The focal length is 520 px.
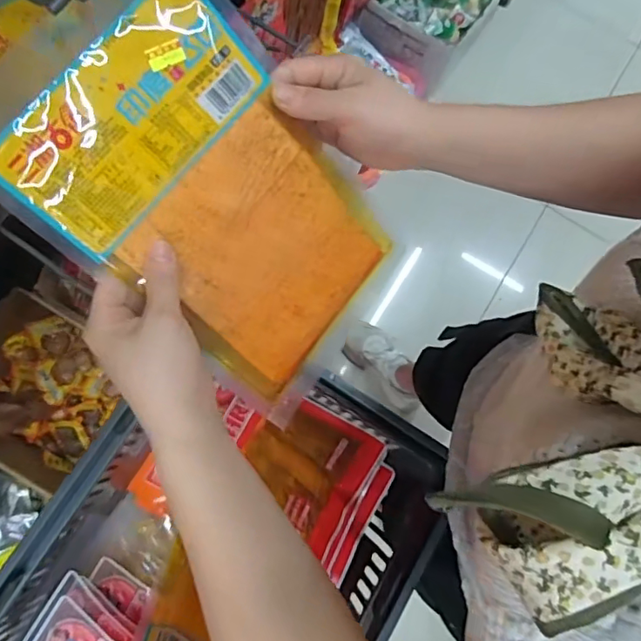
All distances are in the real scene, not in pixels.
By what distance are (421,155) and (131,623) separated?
1.670 feet

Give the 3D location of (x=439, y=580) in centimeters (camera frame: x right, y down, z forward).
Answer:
(12.3, 27.3, 58.5)

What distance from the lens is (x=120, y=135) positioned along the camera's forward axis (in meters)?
0.28

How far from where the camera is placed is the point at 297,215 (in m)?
0.35

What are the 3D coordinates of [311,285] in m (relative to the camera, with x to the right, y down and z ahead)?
(-0.008, -0.027, 0.374)

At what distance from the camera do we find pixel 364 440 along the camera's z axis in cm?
56.5

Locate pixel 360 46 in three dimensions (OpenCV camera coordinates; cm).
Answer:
(8.2, -57.1, 104.3)

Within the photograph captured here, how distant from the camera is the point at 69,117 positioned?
271 mm

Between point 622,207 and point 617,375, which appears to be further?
point 622,207

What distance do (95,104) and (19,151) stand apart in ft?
0.16

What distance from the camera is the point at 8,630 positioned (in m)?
0.53

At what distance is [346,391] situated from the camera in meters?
0.53

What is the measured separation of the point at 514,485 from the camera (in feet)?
0.52

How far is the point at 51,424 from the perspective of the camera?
0.92 metres

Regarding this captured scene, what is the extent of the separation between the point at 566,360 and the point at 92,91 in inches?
10.69

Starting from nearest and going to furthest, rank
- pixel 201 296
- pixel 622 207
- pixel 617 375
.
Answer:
pixel 617 375, pixel 201 296, pixel 622 207

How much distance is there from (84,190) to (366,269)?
0.690 ft

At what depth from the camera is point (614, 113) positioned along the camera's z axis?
0.34m

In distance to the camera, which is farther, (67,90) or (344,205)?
(344,205)

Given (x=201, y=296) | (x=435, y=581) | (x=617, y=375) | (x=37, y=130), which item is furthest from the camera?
(x=435, y=581)

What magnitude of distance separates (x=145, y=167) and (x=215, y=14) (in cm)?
10.1

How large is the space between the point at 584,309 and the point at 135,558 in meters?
0.54

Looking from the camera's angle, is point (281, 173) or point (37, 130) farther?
point (281, 173)
